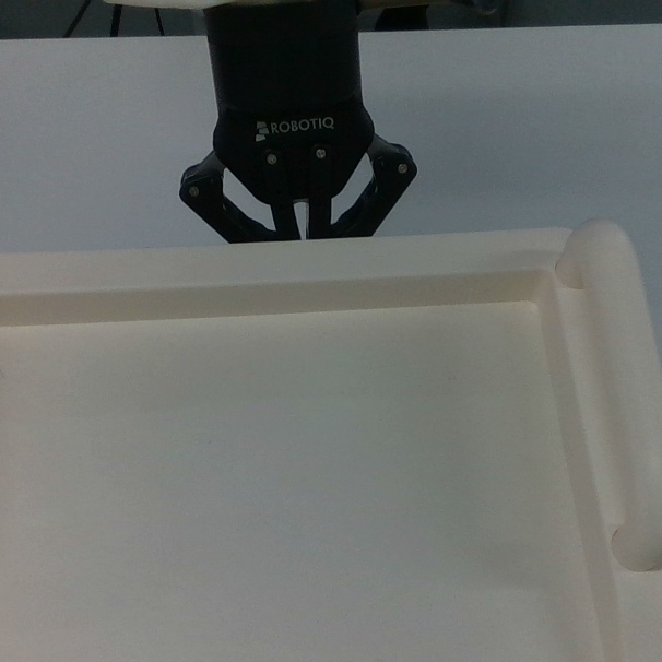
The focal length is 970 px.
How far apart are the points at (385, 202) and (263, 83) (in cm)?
9.5
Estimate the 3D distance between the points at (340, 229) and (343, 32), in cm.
10.8
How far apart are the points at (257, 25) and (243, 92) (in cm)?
3.3
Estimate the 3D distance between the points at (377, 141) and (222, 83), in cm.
8.7
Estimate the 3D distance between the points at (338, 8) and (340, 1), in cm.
1.1
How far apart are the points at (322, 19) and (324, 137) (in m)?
0.06
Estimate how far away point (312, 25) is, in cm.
44.8
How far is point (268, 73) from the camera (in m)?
0.46
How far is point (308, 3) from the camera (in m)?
0.48
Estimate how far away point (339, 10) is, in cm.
45.4
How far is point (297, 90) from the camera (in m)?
0.46
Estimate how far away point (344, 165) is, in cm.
50.7
